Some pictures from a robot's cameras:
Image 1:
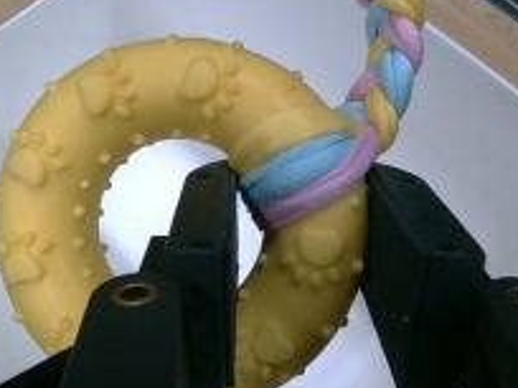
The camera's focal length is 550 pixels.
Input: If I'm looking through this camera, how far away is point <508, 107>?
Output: The camera is 19.5 cm from point <508, 107>.
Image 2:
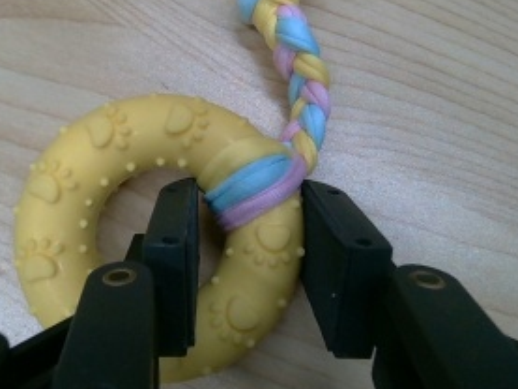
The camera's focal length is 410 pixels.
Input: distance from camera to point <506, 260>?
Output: Close to 12.4 cm.
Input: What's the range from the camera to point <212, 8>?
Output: Point <212, 8> sits about 12.9 cm away.
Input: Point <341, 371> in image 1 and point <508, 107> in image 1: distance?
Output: 16.4 cm or so.
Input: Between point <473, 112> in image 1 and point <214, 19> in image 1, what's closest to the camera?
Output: It looks like point <473, 112> in image 1 is nearer.
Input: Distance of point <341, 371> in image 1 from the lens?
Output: The depth is 29.2 cm.
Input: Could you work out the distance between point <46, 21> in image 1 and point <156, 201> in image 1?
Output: I'd say 11.5 cm.
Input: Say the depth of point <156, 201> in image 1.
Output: Roughly 32.8 cm from the viewpoint.
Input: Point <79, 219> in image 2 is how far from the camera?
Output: Somewhere near 8.3 cm.
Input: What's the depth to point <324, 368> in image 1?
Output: 29.3 cm, roughly.
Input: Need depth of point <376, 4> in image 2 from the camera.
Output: Somewhere near 13.5 cm.
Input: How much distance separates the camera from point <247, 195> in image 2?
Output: I'd estimate 8.6 cm.
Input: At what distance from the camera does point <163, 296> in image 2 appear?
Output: 6.9 cm, roughly.
